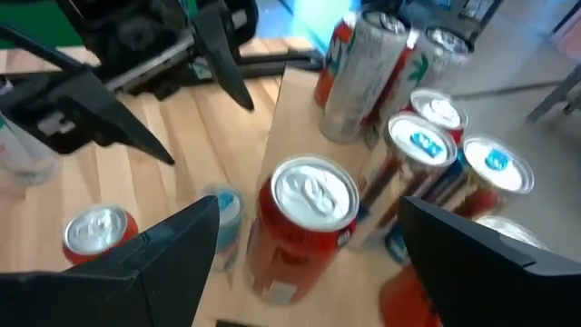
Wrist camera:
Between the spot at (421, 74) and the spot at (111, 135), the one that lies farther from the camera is the spot at (421, 74).
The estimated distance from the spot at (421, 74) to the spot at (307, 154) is 155 millimetres.
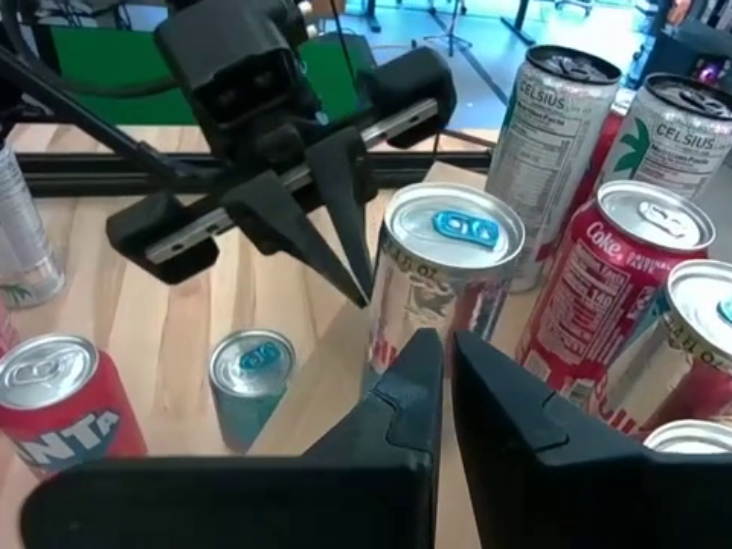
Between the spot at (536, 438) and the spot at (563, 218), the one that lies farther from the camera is the spot at (563, 218).
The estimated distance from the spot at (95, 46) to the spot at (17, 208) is 1216 millimetres.
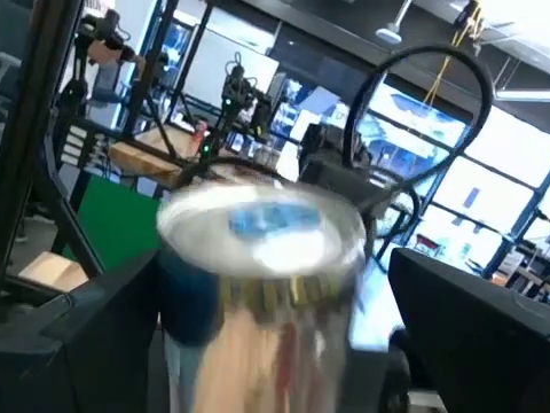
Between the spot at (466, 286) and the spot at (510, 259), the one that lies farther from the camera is the spot at (510, 259).
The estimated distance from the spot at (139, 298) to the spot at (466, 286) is 72 millimetres.
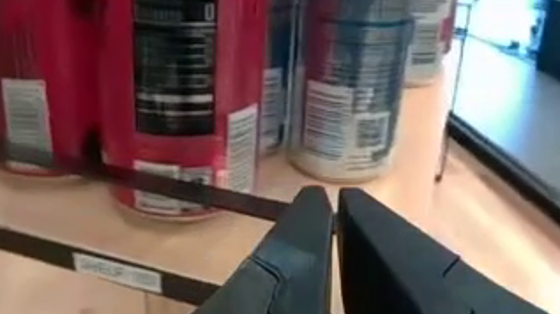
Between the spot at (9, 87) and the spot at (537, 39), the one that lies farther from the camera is the spot at (537, 39).
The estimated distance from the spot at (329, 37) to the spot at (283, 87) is 42 millimetres.
